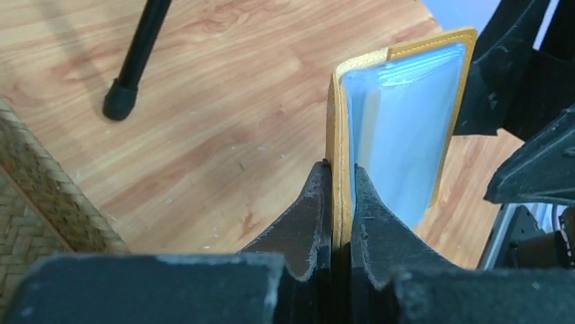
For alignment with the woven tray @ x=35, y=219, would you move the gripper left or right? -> The answer is left.
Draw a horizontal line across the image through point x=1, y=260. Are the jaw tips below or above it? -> In the image, the jaw tips are above point x=1, y=260.
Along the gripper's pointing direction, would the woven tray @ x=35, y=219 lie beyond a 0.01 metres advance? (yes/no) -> Yes.
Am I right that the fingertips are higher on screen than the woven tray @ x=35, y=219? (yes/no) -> Yes.
